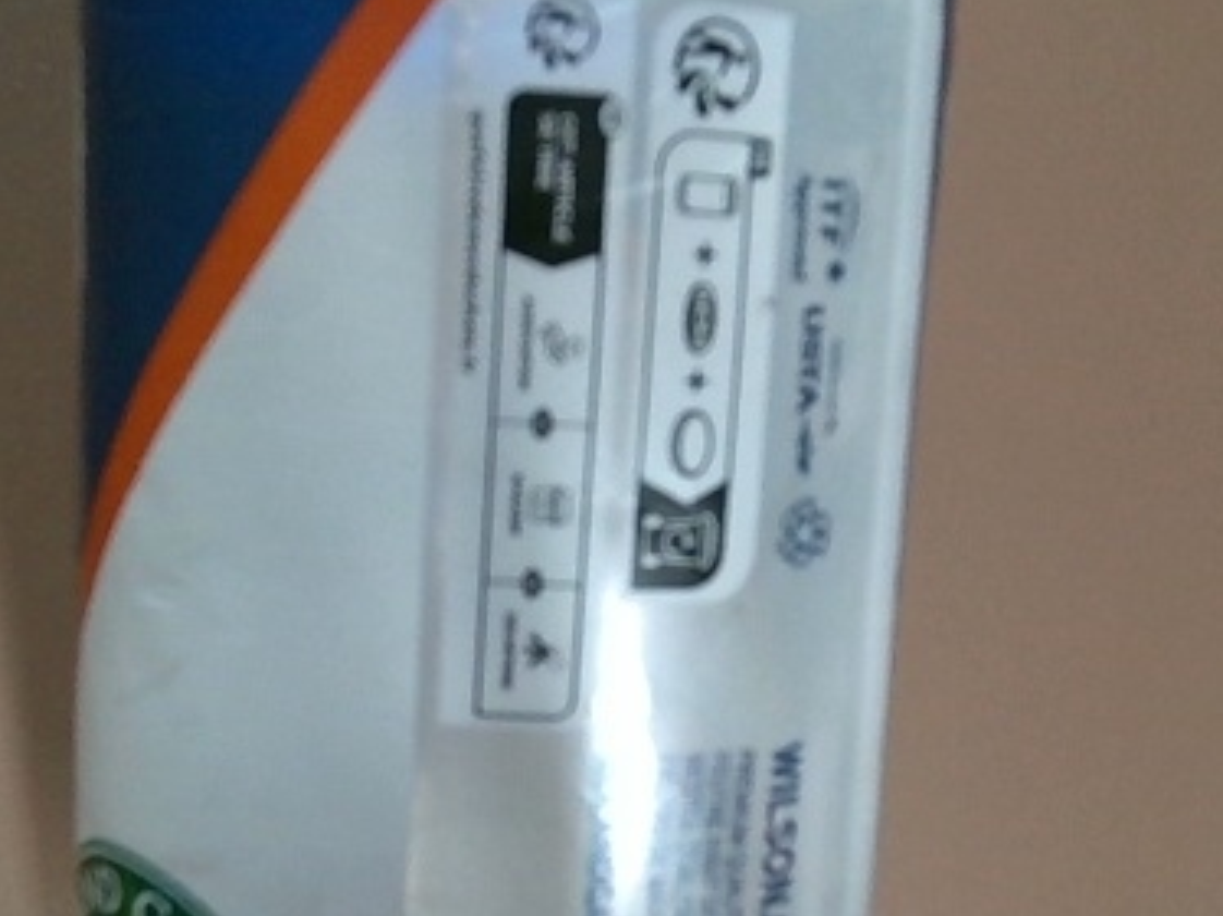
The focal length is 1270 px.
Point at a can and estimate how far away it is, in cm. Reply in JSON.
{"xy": [515, 47], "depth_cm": 8.1}
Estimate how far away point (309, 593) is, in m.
0.086
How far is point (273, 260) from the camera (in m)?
0.084
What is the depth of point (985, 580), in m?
0.295
